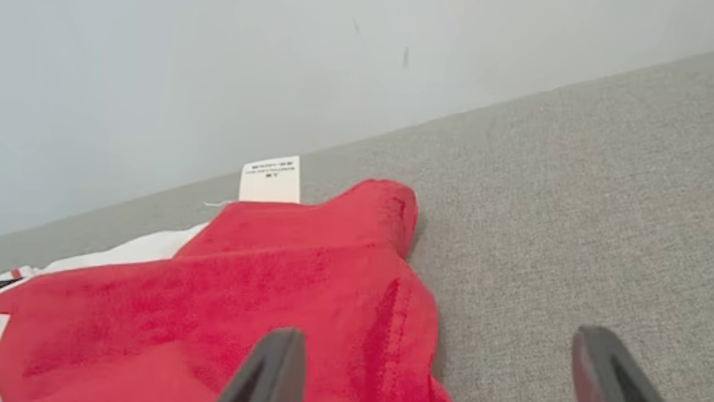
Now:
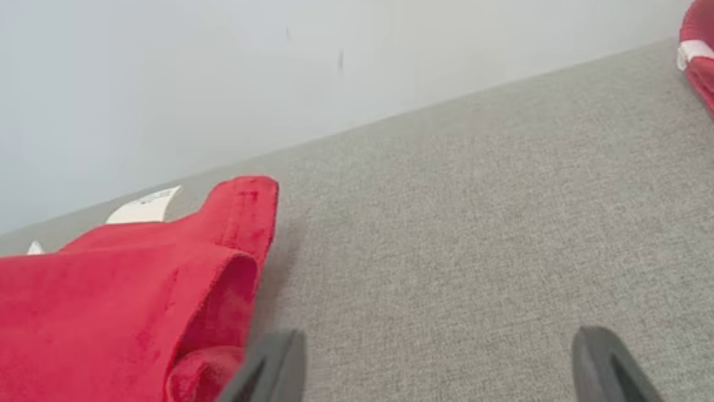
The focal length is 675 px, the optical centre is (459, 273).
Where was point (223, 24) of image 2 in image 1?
[295, 16]
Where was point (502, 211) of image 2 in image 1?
[578, 215]
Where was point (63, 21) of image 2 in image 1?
[142, 10]
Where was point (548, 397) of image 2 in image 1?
out of view
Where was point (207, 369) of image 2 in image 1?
hidden
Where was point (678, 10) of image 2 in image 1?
out of view
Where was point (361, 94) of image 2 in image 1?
[425, 89]
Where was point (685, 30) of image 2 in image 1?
out of view
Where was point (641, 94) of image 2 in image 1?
out of view
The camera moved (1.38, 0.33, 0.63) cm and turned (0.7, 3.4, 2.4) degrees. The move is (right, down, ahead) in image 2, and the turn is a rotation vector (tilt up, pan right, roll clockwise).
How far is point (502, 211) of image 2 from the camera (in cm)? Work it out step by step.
Match in image 1: (578, 215)
Lens distortion: small
Corrected for the turn = (578, 215) rotated by (-0.7, -3.4, -2.4) degrees = (535, 220)
Parallax in x = 535 - 502 = 33 px
Pixels from centre = 535 - 459 = 76 px
Depth = (focal length * move right - pixels from centre * move ahead) / parallax = (675 * 1.38 - 76 * 0.63) / 33 = (931.5 - 47.88) / 33 = 883.62 / 33 = 26.8 cm
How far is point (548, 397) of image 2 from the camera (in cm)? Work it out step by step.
Match in image 1: out of view, so can't triangulate
Depth ~ 19.4 cm
